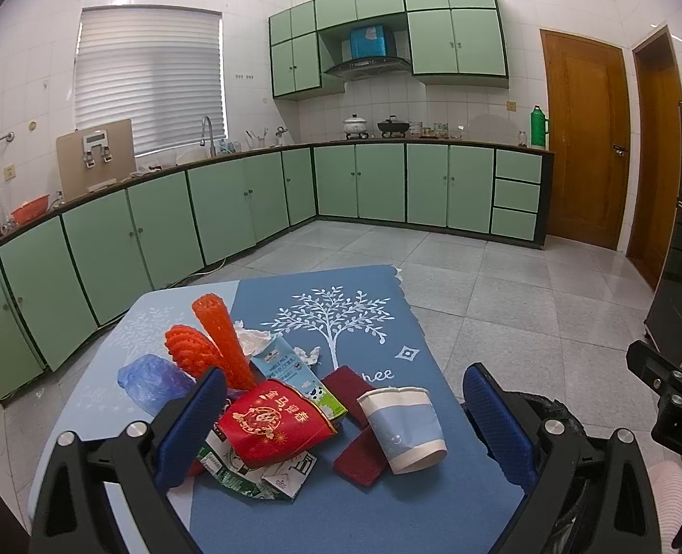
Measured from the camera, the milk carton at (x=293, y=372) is 30.0 cm away.
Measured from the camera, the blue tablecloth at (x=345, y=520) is 18.3 cm away.
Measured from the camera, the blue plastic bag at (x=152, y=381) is 22.5 cm away.
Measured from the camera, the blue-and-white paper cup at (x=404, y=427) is 21.5 cm away.
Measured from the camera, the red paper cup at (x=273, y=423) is 21.5 cm away.
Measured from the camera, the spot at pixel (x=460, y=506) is 17.9 cm away.
